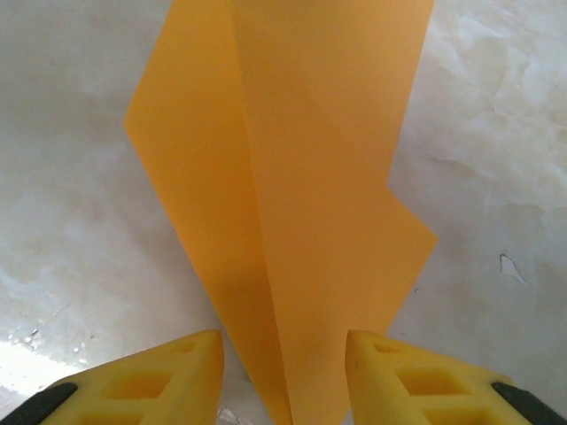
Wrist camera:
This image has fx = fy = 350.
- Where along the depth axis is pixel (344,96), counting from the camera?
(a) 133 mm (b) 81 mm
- a
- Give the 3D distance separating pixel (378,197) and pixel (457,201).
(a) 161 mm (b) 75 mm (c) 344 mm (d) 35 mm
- d
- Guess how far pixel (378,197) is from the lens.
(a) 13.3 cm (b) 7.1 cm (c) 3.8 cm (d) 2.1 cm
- a
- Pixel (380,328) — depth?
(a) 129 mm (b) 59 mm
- a
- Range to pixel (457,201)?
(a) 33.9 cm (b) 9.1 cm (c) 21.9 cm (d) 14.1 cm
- d
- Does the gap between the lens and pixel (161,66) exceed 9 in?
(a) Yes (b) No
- b
